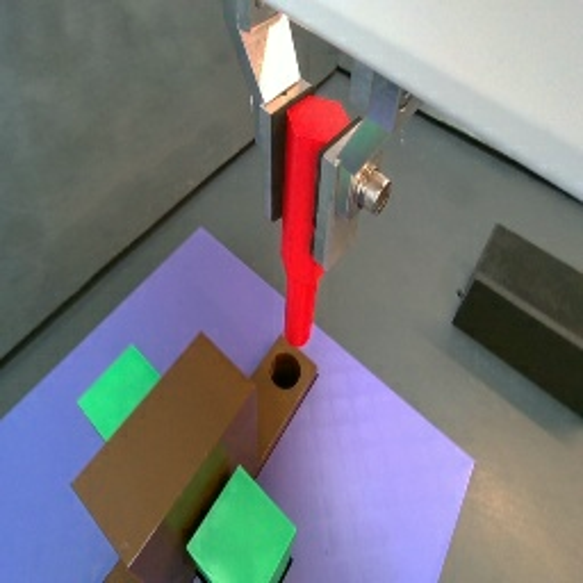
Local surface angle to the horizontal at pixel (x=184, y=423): 1 deg
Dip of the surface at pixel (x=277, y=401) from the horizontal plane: 0 deg
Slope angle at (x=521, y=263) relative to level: 51 deg
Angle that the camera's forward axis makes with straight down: 40 deg
